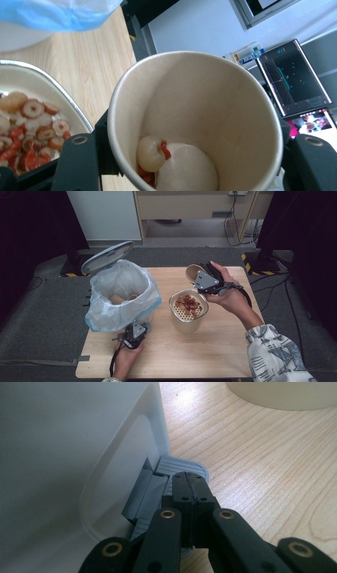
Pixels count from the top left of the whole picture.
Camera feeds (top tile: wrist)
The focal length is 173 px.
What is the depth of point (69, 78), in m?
0.337
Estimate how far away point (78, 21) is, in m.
0.209
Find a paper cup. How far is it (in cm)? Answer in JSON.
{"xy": [195, 119], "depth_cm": 13.7}
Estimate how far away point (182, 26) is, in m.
1.595
